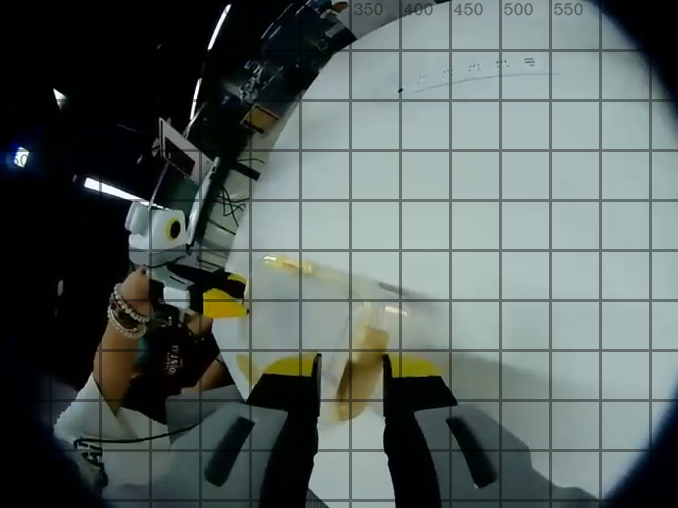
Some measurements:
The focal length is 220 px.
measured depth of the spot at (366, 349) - 109 mm
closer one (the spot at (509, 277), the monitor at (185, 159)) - the spot at (509, 277)
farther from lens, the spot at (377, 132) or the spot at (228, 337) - the spot at (228, 337)
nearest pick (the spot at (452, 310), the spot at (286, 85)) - the spot at (452, 310)
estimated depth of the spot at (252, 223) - 519 mm
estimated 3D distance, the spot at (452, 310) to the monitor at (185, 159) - 835 mm
